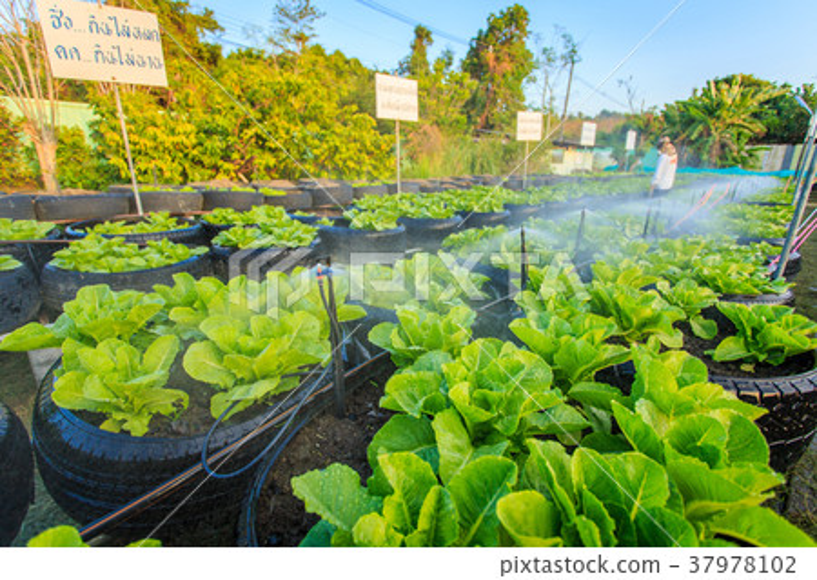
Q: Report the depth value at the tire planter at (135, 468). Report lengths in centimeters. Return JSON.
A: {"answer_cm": 117.4}
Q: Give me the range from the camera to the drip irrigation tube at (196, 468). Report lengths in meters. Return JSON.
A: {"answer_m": 1.094}
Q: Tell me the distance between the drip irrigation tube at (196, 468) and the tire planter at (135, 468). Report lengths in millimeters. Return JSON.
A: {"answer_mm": 215}
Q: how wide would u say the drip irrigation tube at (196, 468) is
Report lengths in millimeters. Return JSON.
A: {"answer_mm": 16}
